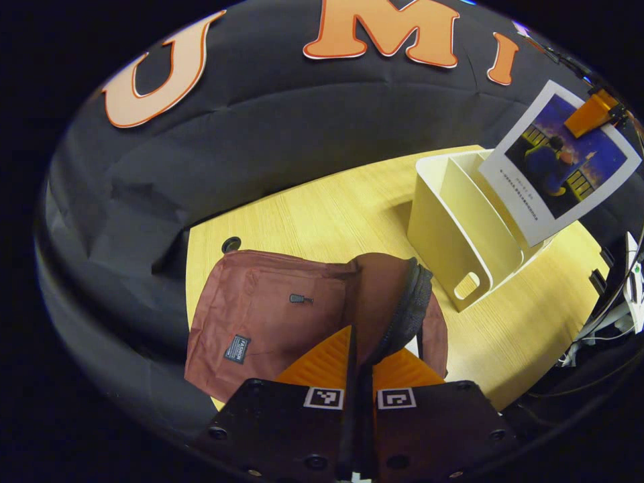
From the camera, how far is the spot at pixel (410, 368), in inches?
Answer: 3.2 inches
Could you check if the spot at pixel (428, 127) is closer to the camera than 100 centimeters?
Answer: Yes
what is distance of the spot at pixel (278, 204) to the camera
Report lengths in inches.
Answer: 21.8 inches
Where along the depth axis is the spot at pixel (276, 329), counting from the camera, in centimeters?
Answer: 28.7 centimeters
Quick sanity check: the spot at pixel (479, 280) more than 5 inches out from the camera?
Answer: Yes
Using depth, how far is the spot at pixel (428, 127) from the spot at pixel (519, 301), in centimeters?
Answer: 57.2 centimeters
